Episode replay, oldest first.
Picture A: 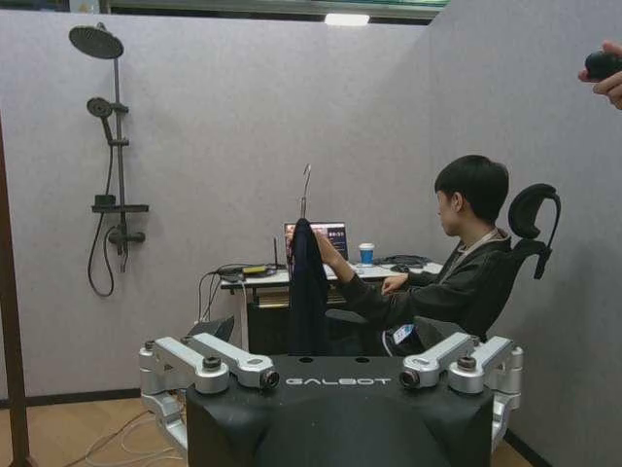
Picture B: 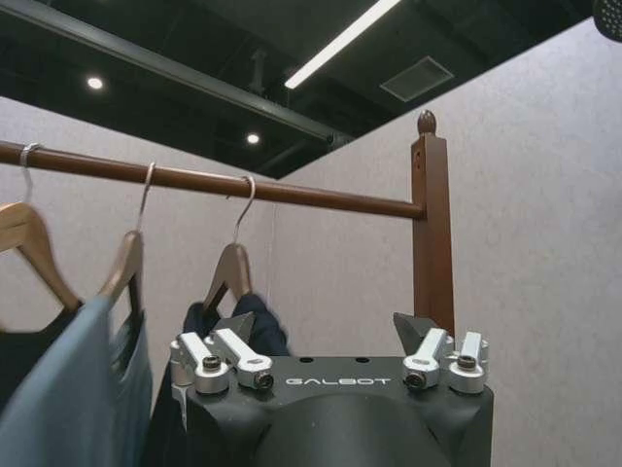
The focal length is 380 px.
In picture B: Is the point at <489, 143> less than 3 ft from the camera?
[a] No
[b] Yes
a
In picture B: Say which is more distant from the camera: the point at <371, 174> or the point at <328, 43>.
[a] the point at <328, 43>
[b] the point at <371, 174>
a
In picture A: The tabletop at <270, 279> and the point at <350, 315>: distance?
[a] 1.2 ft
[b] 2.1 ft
b
